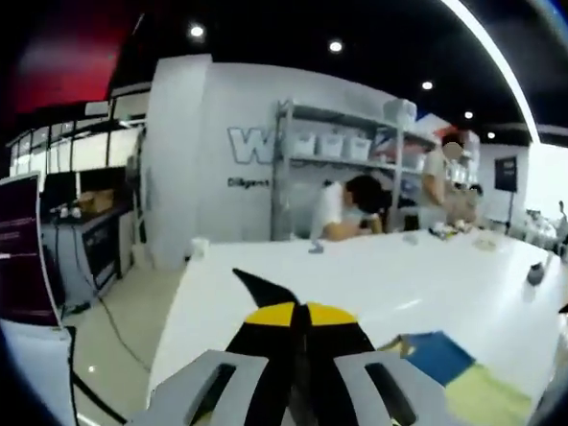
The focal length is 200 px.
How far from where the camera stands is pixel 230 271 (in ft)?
2.270

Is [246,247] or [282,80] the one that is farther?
[282,80]

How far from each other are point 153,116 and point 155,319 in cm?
214.0

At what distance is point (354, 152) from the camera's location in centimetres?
217.2

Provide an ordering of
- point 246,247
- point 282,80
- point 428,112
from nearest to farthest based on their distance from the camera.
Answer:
point 246,247
point 282,80
point 428,112

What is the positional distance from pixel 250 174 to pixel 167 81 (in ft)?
5.553

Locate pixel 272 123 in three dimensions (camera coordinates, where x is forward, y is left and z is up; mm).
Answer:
(2494, 169, 1171)

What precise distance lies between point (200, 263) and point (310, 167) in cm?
227.2

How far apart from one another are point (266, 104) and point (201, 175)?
123.7 cm

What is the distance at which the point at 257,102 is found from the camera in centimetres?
238.5

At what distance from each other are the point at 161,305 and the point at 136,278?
2.081ft

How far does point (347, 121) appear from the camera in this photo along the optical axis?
241.7cm

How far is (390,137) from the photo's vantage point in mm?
2850

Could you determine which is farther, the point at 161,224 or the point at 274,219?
the point at 274,219

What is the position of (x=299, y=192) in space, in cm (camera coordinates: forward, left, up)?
(254.1, -19.6, 25.8)

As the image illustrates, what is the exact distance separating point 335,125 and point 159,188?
2.475 metres

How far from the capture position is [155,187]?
202.4cm

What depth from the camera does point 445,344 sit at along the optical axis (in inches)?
11.13

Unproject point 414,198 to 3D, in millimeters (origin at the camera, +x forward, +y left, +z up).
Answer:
(2986, -2217, 258)

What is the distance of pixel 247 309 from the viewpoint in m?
0.493

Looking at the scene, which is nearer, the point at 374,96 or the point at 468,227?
the point at 468,227

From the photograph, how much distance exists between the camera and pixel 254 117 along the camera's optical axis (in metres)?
2.423

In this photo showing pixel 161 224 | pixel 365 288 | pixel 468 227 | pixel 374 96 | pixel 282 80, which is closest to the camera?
pixel 365 288
